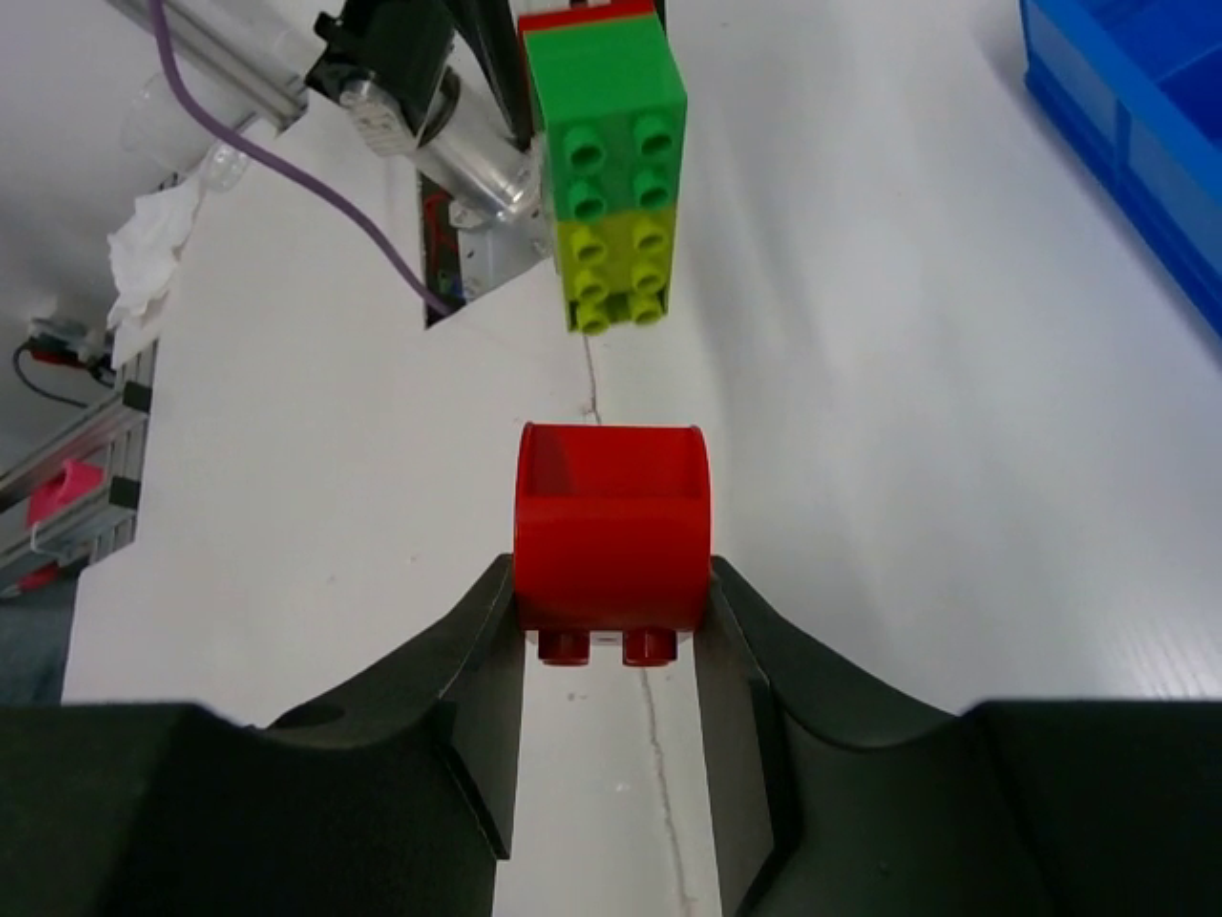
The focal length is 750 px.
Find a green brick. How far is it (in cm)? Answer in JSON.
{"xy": [604, 77], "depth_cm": 16.5}
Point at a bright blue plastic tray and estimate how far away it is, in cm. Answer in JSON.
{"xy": [1127, 71], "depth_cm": 26.3}
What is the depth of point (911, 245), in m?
0.378
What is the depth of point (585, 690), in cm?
39.8
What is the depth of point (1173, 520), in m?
0.288
